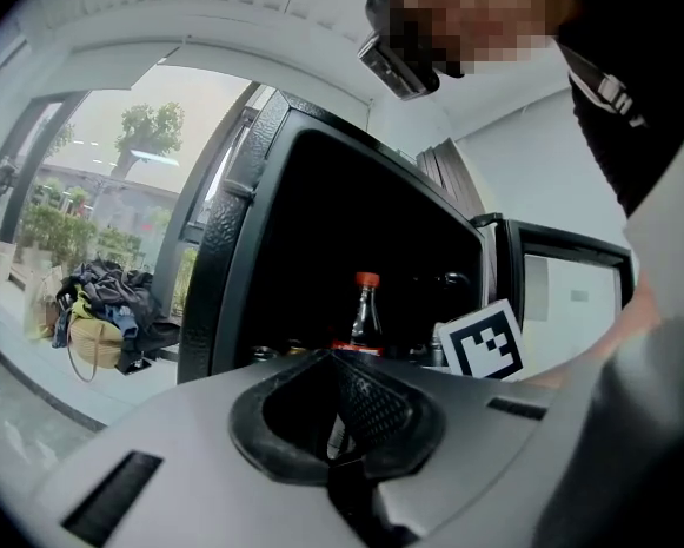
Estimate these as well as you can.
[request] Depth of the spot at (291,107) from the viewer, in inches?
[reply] 4.2 inches.
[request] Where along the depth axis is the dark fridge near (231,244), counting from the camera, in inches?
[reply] 3.5 inches.
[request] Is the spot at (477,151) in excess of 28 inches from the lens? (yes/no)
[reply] Yes.
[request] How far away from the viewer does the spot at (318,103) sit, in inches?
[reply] 37.7 inches.
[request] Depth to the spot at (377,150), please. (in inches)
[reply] 5.7 inches.
